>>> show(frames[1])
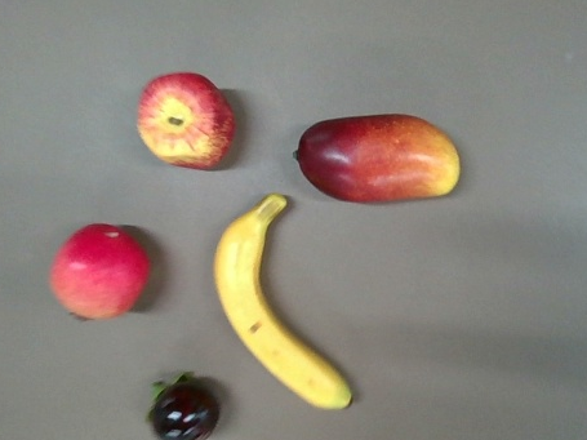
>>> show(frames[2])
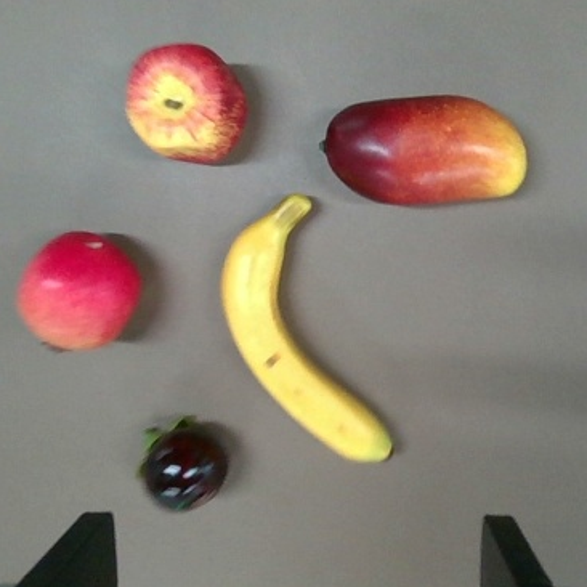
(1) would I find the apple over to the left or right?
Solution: left
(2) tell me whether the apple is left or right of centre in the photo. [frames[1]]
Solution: left
